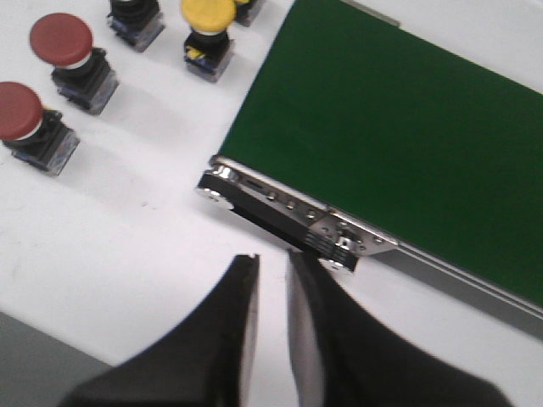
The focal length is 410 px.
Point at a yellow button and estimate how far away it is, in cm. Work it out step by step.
Position in the image: (209, 16)
Endpoints: (183, 16), (234, 16)
Apparent span = 234 - 183 = 51 px
Real span ≈ 3.5 cm
Distance from the camera = focal length · real span / apparent span = 410 · 3.5 / 51 = 28.1 cm
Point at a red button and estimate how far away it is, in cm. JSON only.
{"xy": [61, 37], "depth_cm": 26.6}
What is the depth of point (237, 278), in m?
0.101
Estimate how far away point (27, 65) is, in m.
0.335
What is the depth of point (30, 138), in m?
0.265
